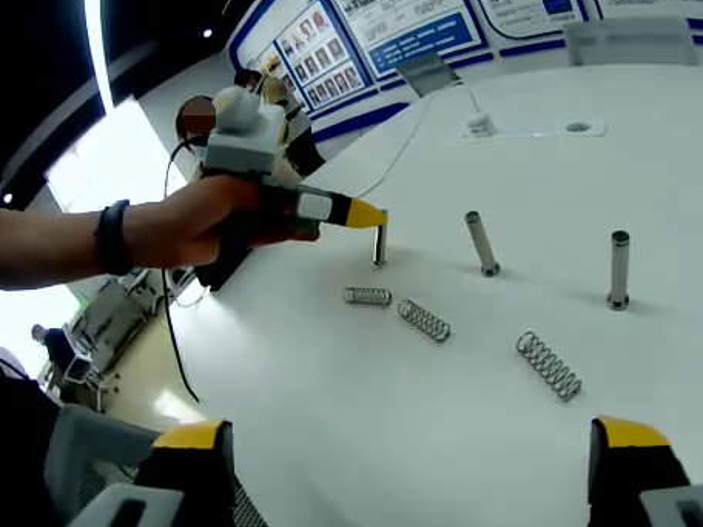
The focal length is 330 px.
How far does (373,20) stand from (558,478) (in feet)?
9.775

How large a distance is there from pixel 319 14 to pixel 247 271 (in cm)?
306.4

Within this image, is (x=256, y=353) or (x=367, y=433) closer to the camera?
(x=367, y=433)

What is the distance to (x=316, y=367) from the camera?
0.922ft

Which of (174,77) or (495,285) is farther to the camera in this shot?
(174,77)

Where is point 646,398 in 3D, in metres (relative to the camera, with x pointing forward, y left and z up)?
(0.110, -0.156, -0.075)

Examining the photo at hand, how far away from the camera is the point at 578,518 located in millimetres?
90

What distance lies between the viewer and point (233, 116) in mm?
238

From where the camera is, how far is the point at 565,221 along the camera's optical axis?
25.1 centimetres

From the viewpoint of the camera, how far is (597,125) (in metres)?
0.352

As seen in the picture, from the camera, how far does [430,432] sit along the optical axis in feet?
0.585

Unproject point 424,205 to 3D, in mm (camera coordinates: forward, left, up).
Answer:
(407, -93, 75)

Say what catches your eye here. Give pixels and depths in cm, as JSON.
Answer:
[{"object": "spring", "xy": [369, 295], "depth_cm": 30.5}, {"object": "springs", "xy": [546, 364], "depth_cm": 16.0}, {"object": "pins", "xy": [618, 268], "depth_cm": 14.5}]

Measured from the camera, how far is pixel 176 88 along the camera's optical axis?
12.533ft

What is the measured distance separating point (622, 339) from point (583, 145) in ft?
1.024

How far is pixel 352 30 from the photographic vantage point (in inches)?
94.28

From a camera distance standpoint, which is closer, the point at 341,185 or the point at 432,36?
the point at 341,185

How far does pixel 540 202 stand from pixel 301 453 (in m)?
0.323
